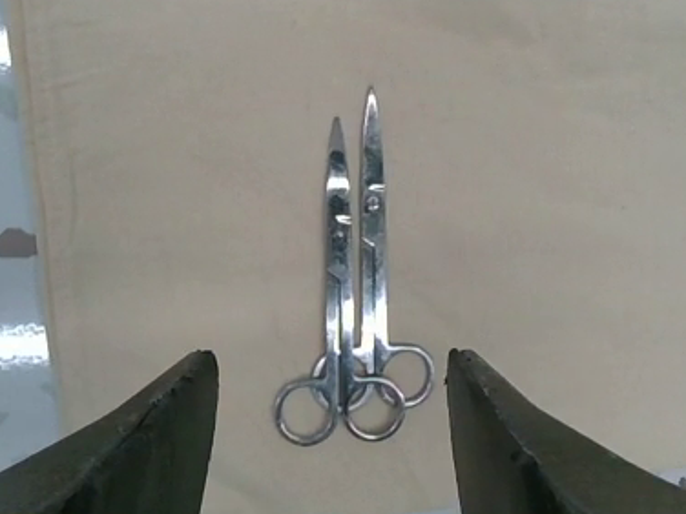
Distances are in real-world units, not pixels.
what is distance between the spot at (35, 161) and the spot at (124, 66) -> Somewhere around 5.0cm.
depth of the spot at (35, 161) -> 27.4cm from the camera.
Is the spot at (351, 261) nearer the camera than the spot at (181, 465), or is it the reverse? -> The spot at (181, 465), I think.
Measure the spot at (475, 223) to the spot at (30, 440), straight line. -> ~20.2cm
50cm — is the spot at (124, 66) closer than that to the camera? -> yes
